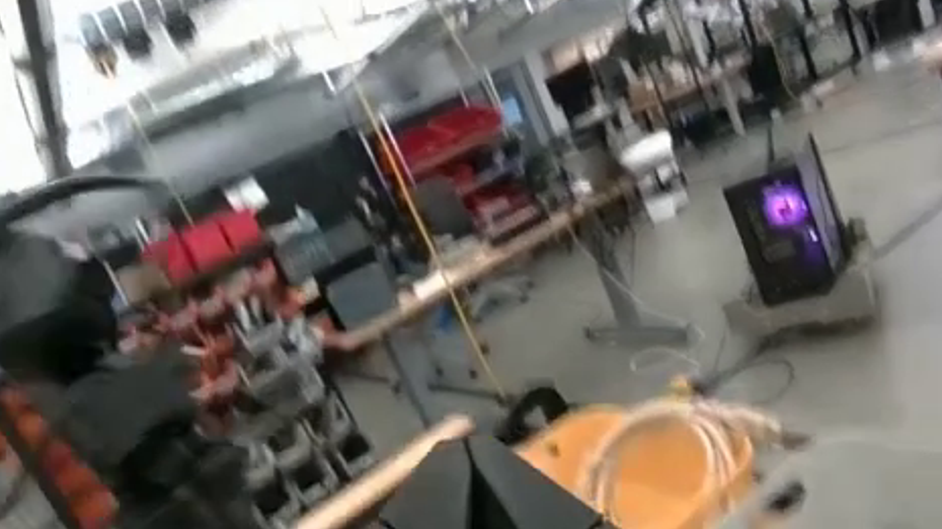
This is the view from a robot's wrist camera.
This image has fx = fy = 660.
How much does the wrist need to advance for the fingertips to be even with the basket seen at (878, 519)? 26.6 cm
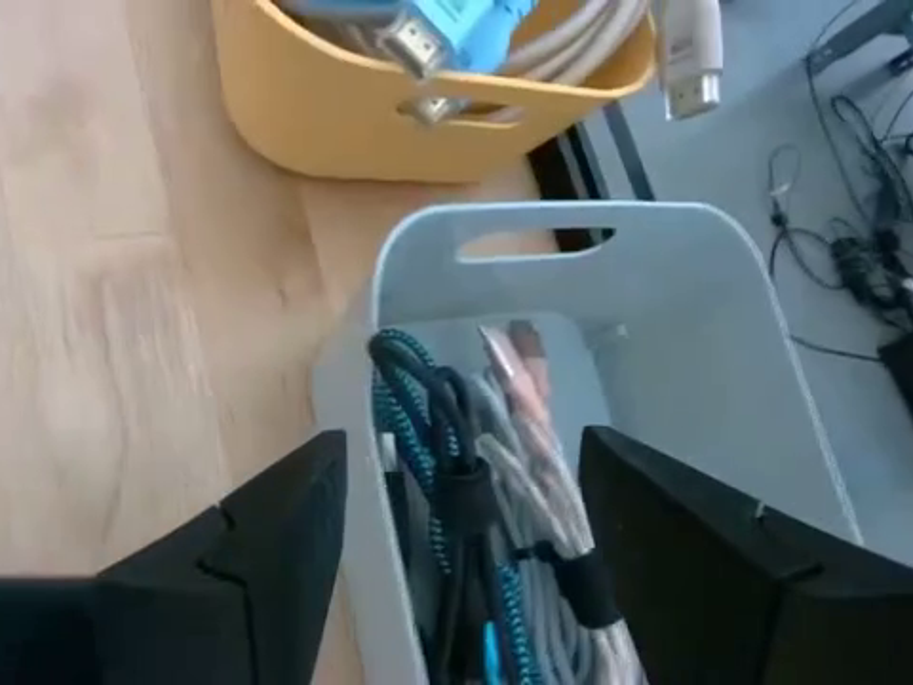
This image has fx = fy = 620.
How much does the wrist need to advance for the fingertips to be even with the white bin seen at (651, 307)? 12.1 cm
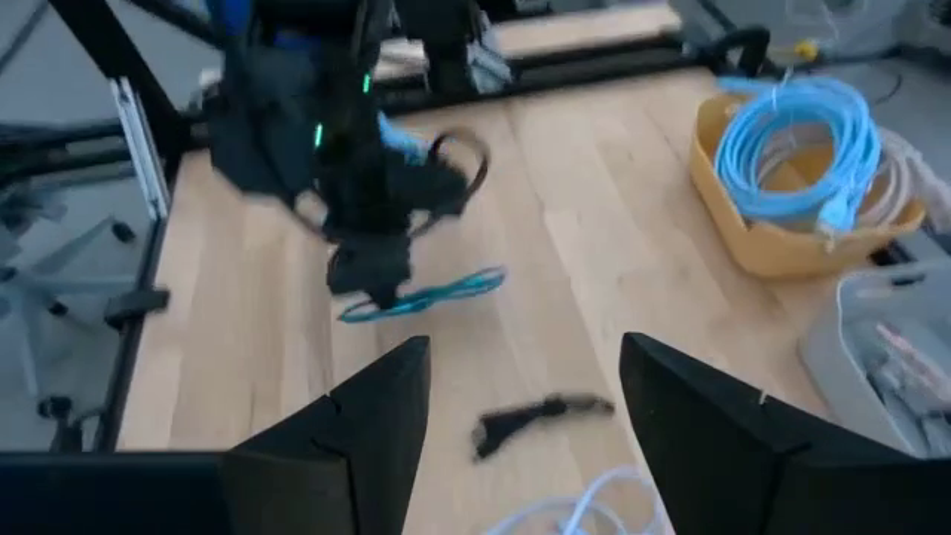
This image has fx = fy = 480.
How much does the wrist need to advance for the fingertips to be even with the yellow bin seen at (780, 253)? 30.7 cm
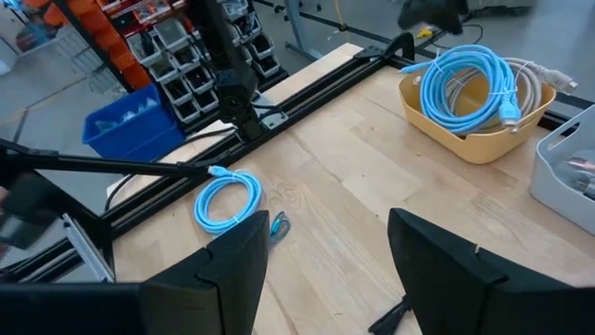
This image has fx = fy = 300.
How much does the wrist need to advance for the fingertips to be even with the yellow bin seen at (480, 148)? 32.2 cm
